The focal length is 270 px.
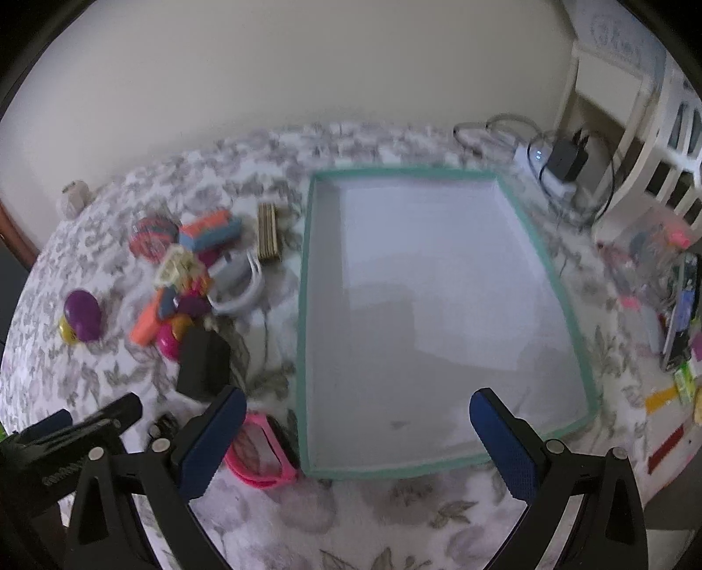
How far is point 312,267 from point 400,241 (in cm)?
9.0

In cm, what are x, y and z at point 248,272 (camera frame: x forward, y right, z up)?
(25.3, -10.8, 3.6)

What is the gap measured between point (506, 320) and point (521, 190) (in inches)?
9.07

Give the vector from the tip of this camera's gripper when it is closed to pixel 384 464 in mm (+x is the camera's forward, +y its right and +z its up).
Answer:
(38, 19, -74)

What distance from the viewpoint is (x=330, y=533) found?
0.143m

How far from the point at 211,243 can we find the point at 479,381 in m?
0.277

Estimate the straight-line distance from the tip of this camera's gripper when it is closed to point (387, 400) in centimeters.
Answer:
7.1

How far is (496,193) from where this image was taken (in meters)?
0.294

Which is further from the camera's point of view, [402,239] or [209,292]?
[402,239]

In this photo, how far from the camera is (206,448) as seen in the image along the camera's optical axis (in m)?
0.071

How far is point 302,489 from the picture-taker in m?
0.161

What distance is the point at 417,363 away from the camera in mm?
202

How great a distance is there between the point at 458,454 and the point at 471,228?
0.740ft

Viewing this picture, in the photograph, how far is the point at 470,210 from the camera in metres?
0.282

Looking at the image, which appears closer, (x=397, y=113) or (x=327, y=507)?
(x=327, y=507)

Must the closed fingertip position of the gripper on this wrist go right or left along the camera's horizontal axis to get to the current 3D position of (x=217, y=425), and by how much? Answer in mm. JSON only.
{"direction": "left", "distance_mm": 50}

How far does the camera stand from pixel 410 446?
173mm

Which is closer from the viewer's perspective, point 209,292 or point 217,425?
point 217,425

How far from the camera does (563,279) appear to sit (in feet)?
0.779

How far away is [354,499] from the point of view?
0.515 ft

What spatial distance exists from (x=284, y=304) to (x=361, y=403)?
109mm

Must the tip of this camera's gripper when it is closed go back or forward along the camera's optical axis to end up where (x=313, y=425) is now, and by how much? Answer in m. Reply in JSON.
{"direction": "forward", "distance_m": 0.052}

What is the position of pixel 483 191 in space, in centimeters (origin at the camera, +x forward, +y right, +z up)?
(29.9, 16.6, 15.2)

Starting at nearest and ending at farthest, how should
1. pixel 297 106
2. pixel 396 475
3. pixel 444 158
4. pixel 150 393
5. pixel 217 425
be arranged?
pixel 217 425
pixel 396 475
pixel 150 393
pixel 444 158
pixel 297 106

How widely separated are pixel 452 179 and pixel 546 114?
0.395m

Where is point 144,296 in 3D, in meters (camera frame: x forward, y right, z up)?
(0.246, -0.250, 0.015)

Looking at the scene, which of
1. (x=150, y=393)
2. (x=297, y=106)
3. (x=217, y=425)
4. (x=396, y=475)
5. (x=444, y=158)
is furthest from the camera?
(x=297, y=106)
